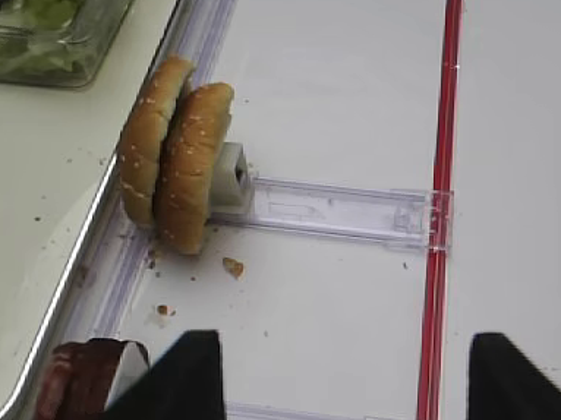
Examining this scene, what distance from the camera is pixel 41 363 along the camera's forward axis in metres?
0.364

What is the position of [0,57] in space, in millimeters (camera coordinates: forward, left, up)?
(462, 172, 95)

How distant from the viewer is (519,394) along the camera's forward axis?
3.63 inches

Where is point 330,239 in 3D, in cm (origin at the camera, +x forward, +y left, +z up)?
(39.7, -2.8, -1.6)

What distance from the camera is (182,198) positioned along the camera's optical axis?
34.4 centimetres

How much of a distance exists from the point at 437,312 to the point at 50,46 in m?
0.280

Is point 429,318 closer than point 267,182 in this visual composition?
Yes

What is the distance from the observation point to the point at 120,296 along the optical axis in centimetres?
38.6

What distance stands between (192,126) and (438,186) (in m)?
0.152

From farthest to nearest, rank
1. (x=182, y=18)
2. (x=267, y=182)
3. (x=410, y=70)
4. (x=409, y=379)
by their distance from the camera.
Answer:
(x=182, y=18) → (x=410, y=70) → (x=267, y=182) → (x=409, y=379)

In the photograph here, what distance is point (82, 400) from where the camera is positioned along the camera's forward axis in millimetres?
295

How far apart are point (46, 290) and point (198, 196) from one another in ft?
0.348

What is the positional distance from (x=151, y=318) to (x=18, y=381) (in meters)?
0.068

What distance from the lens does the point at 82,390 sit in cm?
29.7

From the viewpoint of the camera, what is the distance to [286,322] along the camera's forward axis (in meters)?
0.370

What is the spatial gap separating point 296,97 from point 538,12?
0.190 m

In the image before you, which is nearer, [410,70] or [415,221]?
[415,221]

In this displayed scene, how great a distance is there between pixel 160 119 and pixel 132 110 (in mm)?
21

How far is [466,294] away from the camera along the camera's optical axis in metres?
0.372

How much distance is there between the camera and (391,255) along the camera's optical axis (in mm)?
388

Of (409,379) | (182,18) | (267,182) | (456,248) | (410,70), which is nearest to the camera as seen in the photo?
(409,379)

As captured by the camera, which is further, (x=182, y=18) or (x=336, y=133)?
(x=182, y=18)

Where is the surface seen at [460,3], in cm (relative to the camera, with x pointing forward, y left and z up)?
(50.6, -13.0, 15.0)
